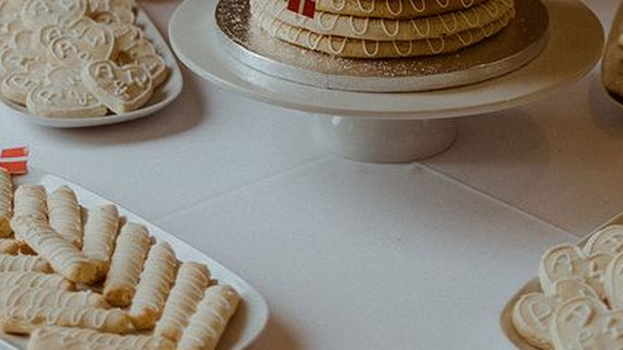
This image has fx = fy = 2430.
how long the white cake stand is? Tell me briefly.
Based on the photo, the length of the white cake stand is estimated at 0.31m.

camera to the white cake stand distance pls
Tell me briefly.
The white cake stand appears at a camera distance of 1.68m.

